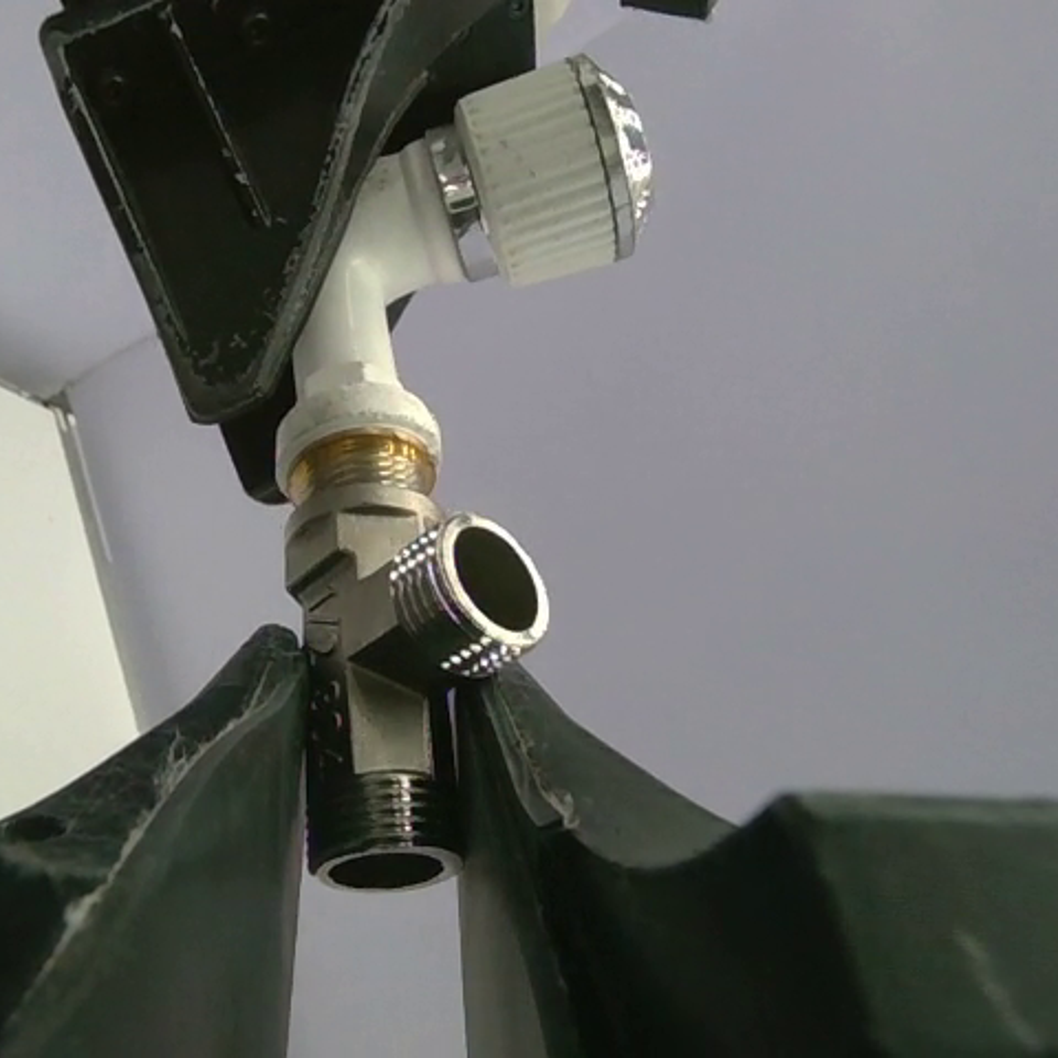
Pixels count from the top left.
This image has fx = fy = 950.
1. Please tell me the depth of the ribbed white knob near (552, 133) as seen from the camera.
Approximately 162 mm.
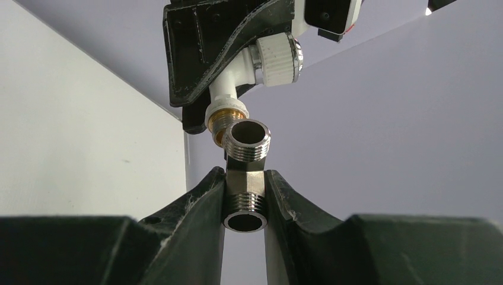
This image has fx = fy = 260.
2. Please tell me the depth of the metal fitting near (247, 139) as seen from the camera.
Approximately 133 mm.
